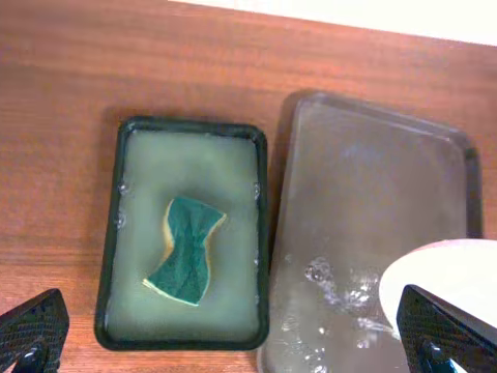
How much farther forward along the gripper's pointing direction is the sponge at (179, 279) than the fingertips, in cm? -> 22.5 cm ahead.
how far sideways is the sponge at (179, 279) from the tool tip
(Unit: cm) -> 6.2 cm left, more or less.
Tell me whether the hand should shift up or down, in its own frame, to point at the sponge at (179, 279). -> Shift down.
